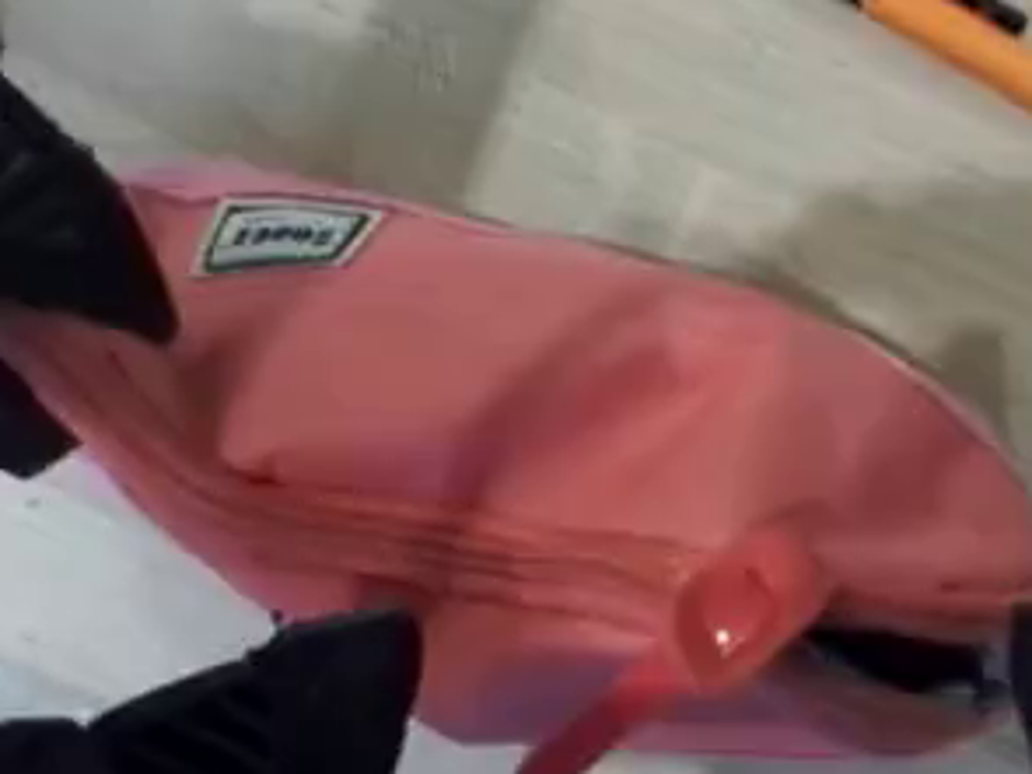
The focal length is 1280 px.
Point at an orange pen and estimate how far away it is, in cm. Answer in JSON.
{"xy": [942, 12], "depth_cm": 25.8}
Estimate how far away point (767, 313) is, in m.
0.245
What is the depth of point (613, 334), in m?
0.237
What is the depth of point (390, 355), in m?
0.236
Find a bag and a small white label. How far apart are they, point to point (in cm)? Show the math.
Bag: at (498, 429), depth ≈ 23.6 cm
Small white label: at (274, 232), depth ≈ 25.0 cm
Gap in the image plane ≈ 6.1 cm
Depth gap = 25.0 - 23.6 = 1.4 cm
Total distance = √(gap in the image plane² + depth gap²) = √(6.1² + 1.4²) = 6.3 cm
